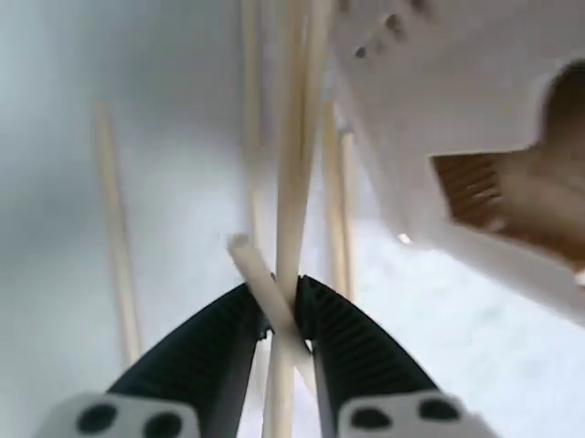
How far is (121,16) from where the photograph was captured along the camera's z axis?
0.513ft

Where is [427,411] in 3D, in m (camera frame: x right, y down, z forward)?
(0.023, 0.035, 0.076)

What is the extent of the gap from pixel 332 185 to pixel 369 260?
3.8cm

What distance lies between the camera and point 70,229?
0.167 metres

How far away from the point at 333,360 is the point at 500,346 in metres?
0.138

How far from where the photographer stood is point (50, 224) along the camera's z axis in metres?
0.166

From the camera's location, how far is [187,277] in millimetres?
176

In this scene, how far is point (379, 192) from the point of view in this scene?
0.180m

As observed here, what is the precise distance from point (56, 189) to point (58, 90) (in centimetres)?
3.8

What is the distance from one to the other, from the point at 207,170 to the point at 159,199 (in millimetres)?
23

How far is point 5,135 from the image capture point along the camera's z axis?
15.8 cm

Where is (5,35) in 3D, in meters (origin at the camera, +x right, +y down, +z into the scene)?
(-0.111, -0.069, 0.152)

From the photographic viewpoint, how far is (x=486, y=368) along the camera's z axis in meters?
0.199

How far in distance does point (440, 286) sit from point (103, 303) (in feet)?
0.484

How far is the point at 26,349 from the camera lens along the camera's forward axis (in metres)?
0.172

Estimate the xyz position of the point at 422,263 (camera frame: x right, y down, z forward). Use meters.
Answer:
(0.054, 0.020, 0.187)

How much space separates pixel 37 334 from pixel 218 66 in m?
0.133

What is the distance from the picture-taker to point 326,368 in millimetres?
93
